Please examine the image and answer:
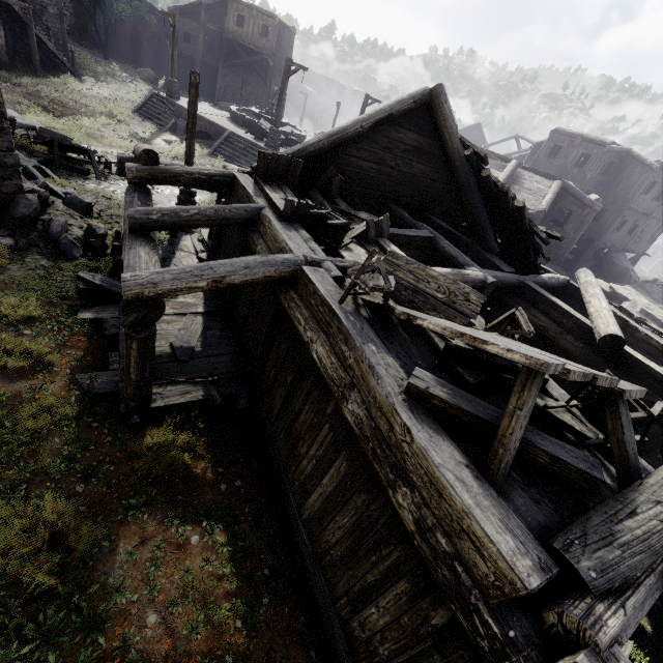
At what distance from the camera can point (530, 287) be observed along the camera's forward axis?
8438 mm

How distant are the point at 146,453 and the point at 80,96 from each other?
91.4 ft

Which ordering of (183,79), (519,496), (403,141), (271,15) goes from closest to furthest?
(519,496), (403,141), (271,15), (183,79)

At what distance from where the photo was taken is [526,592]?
2.32 metres

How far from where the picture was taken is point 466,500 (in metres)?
2.73

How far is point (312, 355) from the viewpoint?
4660 millimetres

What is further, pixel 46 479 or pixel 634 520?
pixel 46 479

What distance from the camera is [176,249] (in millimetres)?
10680

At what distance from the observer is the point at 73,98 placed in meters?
21.5

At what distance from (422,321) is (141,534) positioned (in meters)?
4.74

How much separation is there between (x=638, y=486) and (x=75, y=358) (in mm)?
8125

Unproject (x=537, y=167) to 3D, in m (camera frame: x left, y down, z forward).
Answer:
(-16.39, -13.09, 26.42)

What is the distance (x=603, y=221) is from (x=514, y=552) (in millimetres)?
30810

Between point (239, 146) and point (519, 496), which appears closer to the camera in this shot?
point (519, 496)

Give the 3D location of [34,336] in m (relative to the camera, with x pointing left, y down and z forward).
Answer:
(5.61, 0.09, 6.27)

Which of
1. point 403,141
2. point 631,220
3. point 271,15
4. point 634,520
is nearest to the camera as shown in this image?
point 634,520

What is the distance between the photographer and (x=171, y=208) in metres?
6.05

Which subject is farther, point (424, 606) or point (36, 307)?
point (36, 307)

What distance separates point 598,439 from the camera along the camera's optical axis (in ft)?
11.9

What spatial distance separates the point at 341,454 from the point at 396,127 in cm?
903

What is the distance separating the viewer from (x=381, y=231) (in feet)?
24.8

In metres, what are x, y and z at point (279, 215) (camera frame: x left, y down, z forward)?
(1.01, -2.23, 6.40)

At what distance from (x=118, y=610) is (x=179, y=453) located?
2154 millimetres
